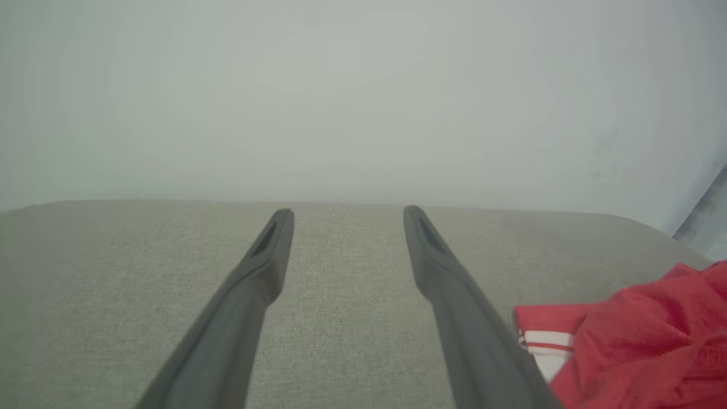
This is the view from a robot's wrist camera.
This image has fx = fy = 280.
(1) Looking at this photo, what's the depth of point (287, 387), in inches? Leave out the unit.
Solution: 7.3
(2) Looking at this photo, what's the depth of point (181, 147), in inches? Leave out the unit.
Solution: 20.4
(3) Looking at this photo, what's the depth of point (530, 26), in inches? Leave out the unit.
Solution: 20.8
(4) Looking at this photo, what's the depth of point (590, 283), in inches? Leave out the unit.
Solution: 12.5
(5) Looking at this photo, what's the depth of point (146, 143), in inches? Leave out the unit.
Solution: 19.9
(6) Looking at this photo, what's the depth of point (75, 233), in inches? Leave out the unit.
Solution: 12.0
